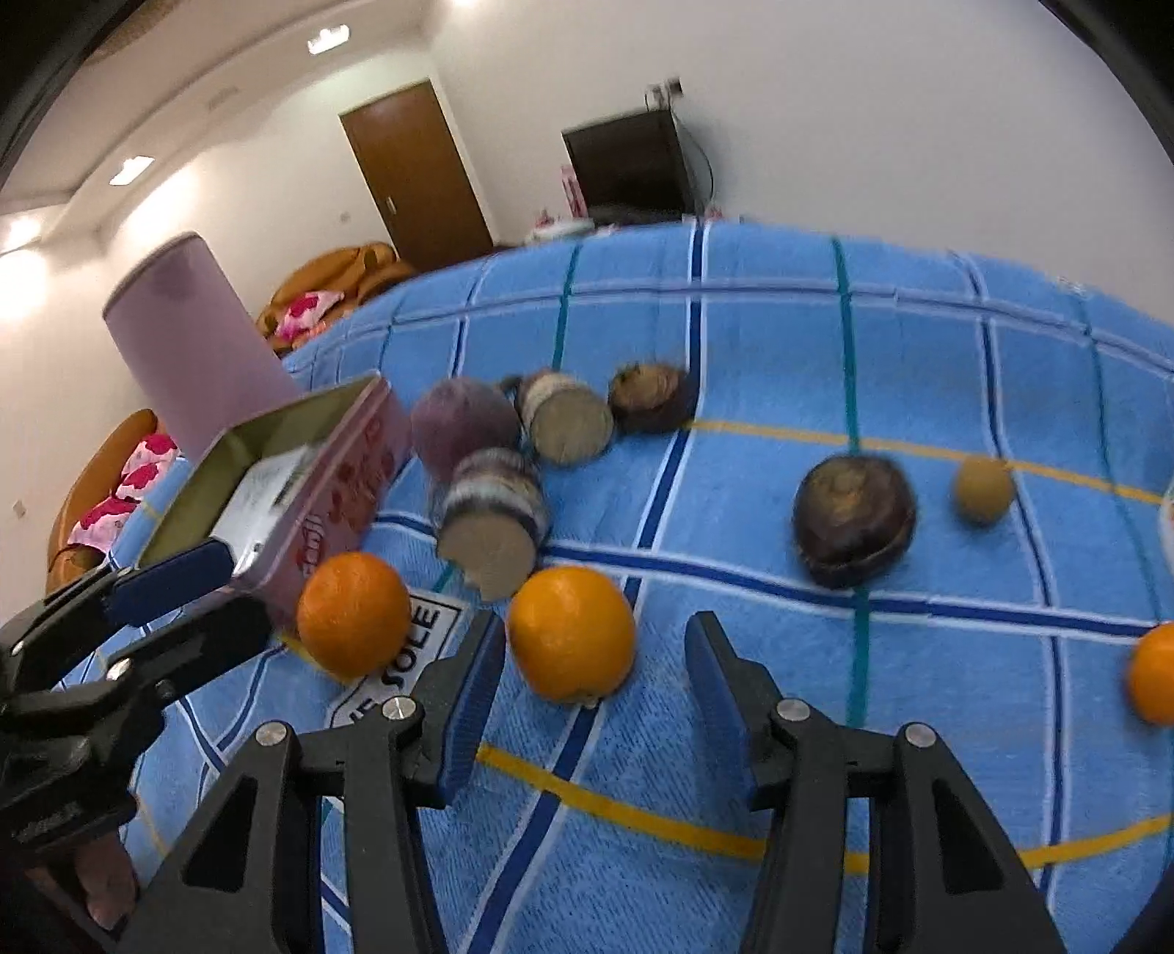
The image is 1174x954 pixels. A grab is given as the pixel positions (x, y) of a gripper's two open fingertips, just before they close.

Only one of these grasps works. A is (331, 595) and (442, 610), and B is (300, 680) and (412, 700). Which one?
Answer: A

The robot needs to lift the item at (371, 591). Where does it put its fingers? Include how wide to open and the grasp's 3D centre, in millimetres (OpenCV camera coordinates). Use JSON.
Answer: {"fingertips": [[329, 711], [412, 551]], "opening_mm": 76, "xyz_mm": [-86, 47, 156]}

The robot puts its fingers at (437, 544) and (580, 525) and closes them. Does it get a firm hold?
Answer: Yes

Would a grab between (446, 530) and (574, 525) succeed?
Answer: Yes

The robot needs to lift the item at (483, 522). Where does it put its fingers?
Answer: [[416, 553], [600, 492]]

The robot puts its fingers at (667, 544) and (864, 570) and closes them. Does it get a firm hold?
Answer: No

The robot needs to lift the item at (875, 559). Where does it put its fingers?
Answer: [[762, 508], [933, 561]]

